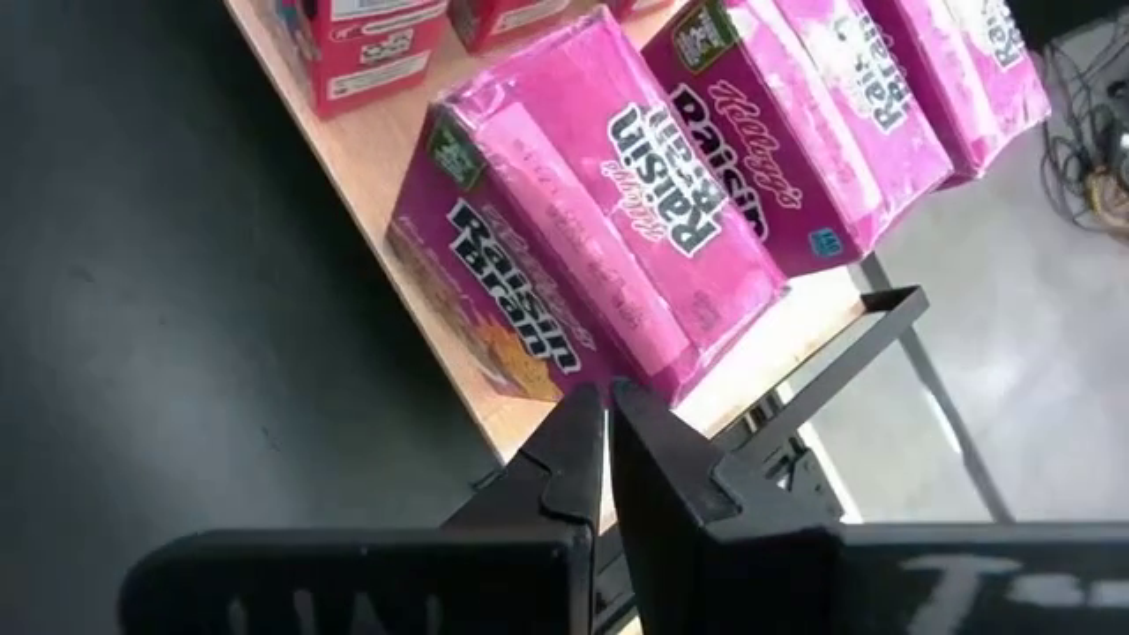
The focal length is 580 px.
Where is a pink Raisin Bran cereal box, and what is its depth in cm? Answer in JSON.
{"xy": [955, 37], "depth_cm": 14.8}
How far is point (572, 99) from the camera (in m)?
0.11
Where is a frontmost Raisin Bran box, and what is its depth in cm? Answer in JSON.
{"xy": [570, 235], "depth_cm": 11.1}
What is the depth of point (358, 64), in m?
0.18
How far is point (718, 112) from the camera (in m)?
0.14
